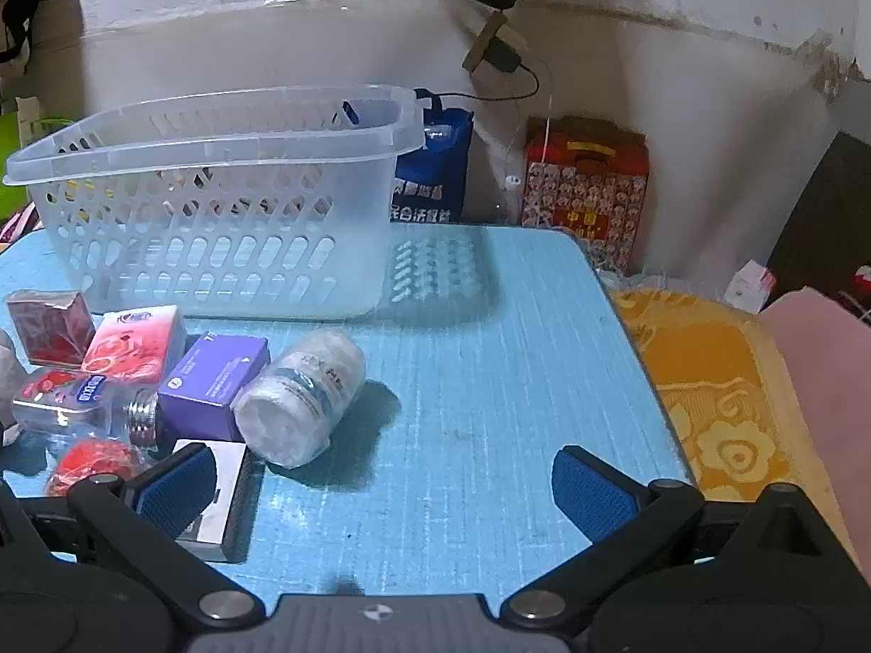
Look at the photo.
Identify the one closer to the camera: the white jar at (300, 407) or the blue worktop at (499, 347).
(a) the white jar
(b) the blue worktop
(a)
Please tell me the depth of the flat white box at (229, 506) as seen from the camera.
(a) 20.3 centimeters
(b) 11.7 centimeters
(a)
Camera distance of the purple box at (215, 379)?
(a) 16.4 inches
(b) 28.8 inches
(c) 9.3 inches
(c)
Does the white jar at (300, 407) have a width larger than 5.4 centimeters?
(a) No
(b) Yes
(a)
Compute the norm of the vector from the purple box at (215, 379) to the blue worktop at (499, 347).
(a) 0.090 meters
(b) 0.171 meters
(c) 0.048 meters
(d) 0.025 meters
(b)
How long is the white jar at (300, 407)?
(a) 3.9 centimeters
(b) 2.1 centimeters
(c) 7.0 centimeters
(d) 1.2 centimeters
(c)
